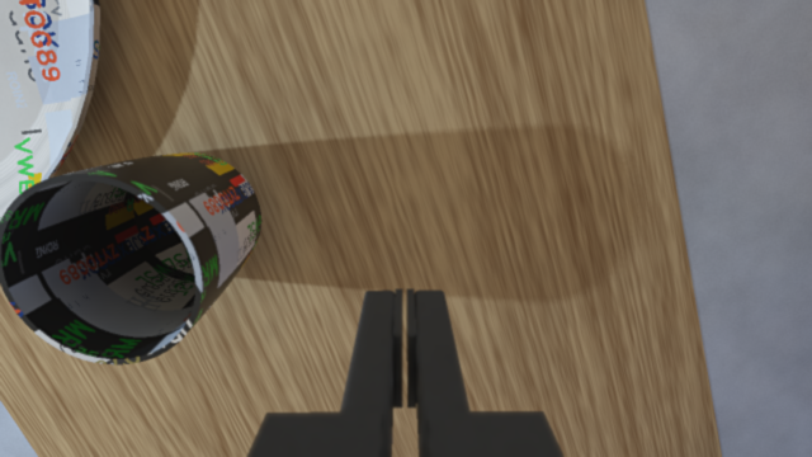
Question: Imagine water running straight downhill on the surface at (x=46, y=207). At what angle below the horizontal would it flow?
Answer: 90 deg.

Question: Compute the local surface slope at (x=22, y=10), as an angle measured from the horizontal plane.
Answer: 0 deg.

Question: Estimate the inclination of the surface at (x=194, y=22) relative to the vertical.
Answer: 90 deg.

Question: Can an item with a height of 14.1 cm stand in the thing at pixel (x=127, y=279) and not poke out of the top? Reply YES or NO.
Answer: NO.

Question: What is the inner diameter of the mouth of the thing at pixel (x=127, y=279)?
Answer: 6.7 cm.

